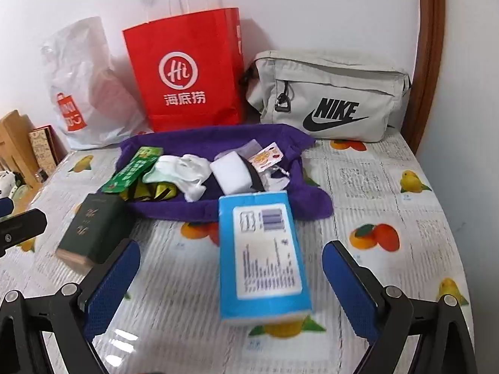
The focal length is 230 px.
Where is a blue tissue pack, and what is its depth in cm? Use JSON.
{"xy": [261, 252], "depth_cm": 23.5}
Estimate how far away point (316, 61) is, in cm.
39.3
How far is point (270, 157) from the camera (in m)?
0.379
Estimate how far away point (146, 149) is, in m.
0.456
